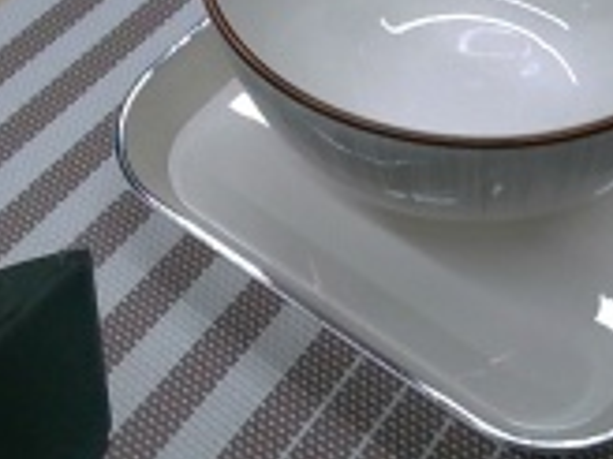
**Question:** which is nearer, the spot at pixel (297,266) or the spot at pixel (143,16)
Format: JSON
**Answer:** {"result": "spot at pixel (297,266)"}

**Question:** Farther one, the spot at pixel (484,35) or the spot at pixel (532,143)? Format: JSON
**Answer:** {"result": "spot at pixel (484,35)"}

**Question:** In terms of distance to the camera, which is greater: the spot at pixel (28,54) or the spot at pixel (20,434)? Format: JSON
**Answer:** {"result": "spot at pixel (28,54)"}

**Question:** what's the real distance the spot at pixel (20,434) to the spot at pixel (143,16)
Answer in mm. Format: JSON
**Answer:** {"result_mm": 201}

